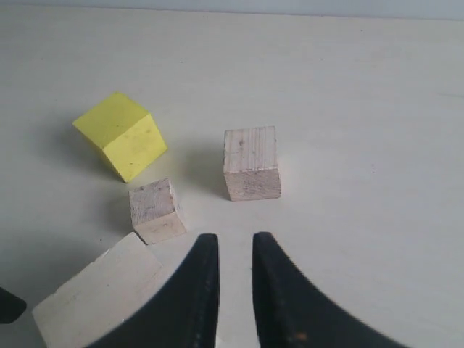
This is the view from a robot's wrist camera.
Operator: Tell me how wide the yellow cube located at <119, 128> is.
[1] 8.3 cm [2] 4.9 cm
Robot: 1
